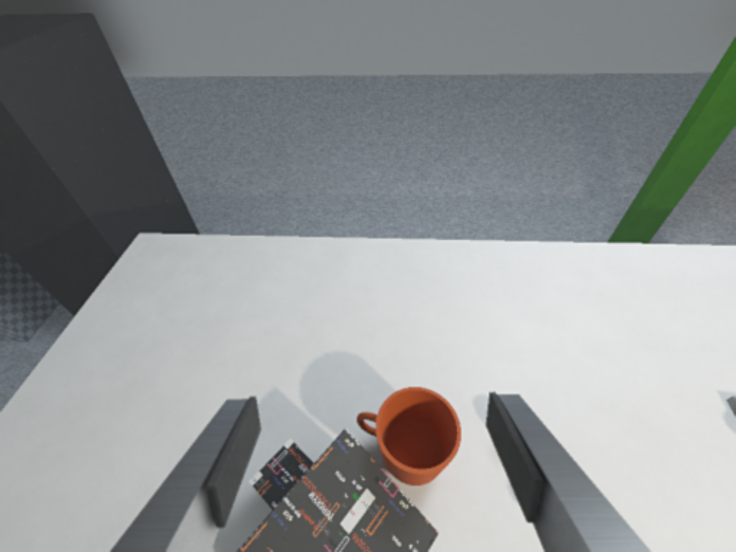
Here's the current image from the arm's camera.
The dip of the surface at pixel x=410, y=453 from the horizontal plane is 0°.
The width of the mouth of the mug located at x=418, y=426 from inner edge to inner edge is 9 centimetres.
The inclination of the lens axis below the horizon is 47°.
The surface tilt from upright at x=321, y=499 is 61°.
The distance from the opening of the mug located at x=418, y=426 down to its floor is 8 centimetres.
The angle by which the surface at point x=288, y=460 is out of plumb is 90°.
